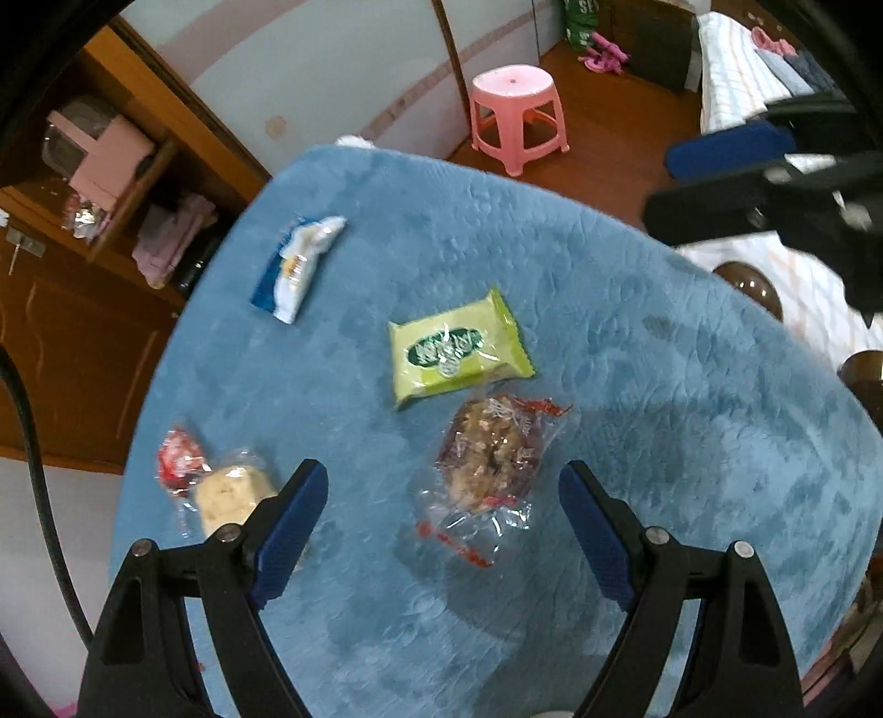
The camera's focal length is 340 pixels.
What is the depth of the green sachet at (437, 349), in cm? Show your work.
True span ≈ 6.4 cm
Endpoints: (393, 359), (518, 331)
Span in pixels = √((518 - 393)² + (359 - 331)²) = 128 px
Depth = focal length · true span / span in pixels = 340 · 6.4 / 128 = 17.0 cm
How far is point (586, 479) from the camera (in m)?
0.094
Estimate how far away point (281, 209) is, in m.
0.244
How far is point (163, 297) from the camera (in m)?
0.948
